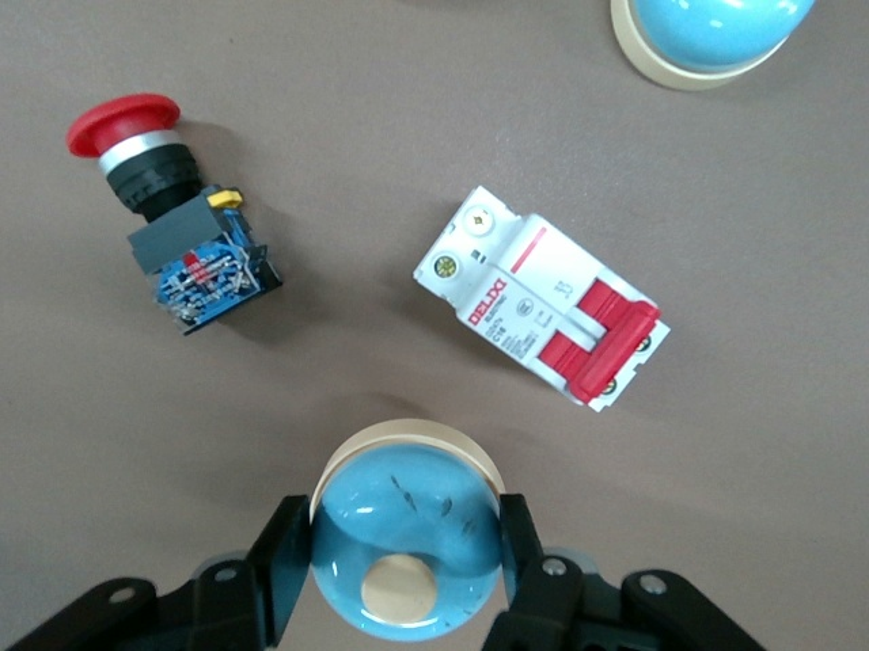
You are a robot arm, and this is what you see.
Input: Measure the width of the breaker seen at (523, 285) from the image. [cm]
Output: 3.5cm.
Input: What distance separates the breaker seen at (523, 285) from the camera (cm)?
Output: 14.2cm.
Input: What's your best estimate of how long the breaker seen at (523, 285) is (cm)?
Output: 7.4cm.
